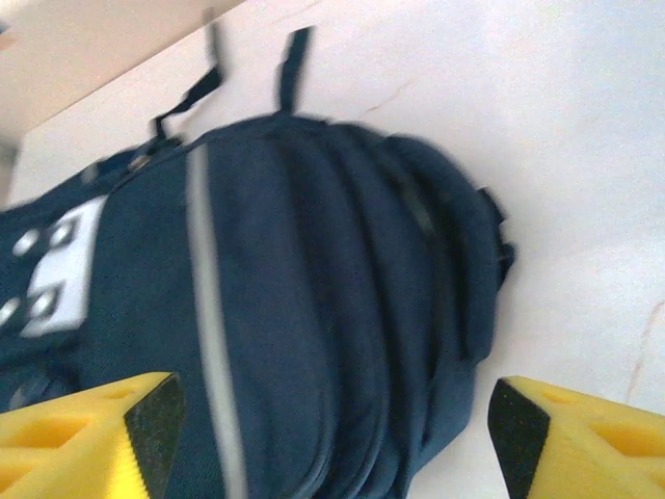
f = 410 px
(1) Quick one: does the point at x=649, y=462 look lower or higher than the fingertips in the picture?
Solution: lower
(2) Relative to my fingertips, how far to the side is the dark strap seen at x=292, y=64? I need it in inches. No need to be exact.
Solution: left by 2
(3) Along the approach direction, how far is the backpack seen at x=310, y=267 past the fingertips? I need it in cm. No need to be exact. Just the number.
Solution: 13
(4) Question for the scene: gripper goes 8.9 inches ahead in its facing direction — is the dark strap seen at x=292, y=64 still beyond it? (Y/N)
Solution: Y
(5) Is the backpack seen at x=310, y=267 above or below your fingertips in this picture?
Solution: above
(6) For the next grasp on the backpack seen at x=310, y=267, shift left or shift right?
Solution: left
